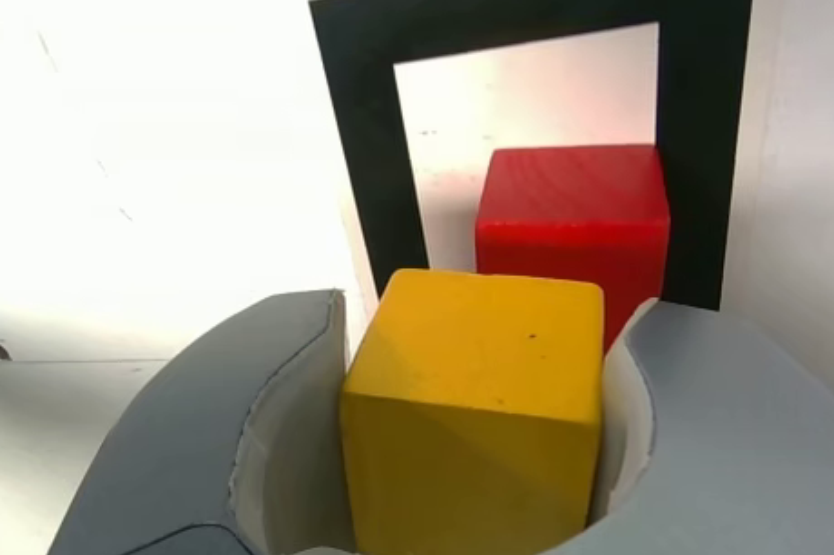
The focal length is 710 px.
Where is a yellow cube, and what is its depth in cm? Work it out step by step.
Pixel: (472, 419)
Edge pixels: (341, 413), (601, 432)
Apparent size = sqrt((601 - 341)**2 + (432 - 413)**2) = 261 px
Actual size ~ 3.8 cm
Distance = focal length * actual size / apparent size = 710 * 3.8 / 261 = 10.3 cm
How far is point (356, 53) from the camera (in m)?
0.18
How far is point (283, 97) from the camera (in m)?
0.19
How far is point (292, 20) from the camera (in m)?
0.18
